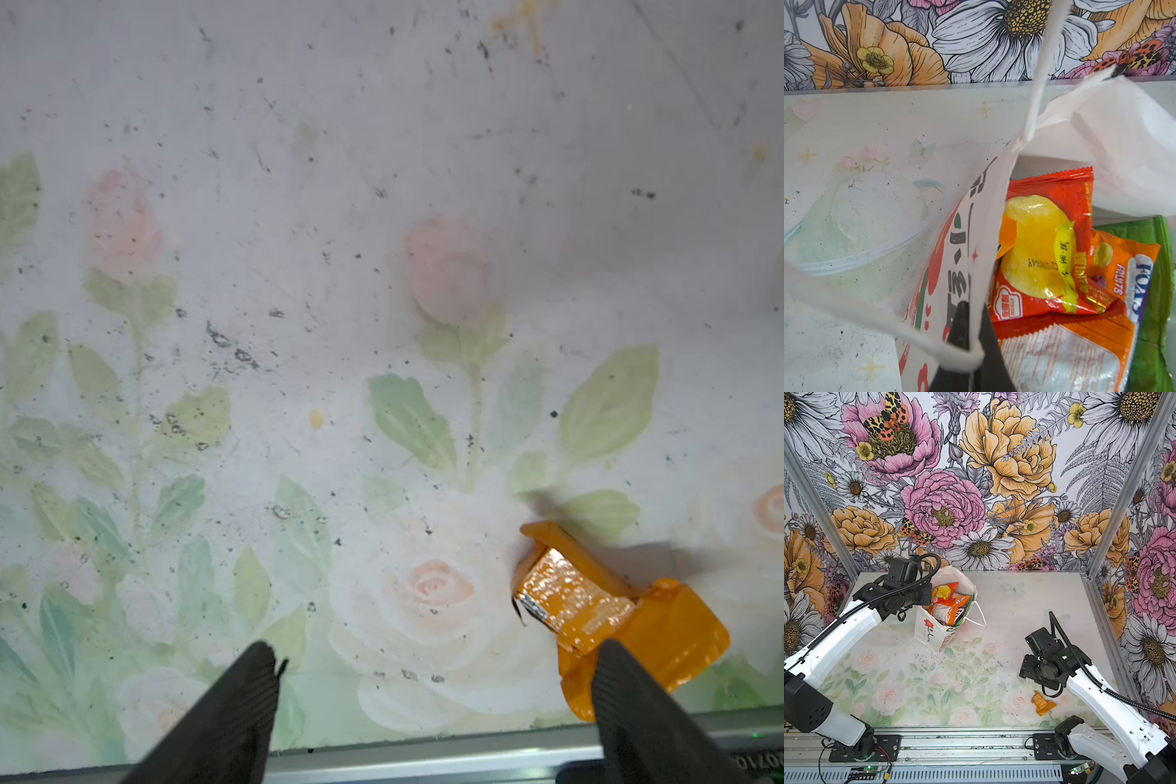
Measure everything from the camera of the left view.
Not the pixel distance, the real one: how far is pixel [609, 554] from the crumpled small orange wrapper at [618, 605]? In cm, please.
approx. 2 centimeters
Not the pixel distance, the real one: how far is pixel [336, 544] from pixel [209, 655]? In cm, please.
approx. 11 centimeters
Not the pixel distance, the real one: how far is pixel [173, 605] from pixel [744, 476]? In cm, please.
approx. 29 centimeters
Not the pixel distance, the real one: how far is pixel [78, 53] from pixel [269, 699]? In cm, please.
approx. 27 centimeters
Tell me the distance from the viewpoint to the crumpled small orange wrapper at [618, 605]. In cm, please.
approx. 17 centimeters
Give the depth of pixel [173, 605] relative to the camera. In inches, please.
approx. 10 inches
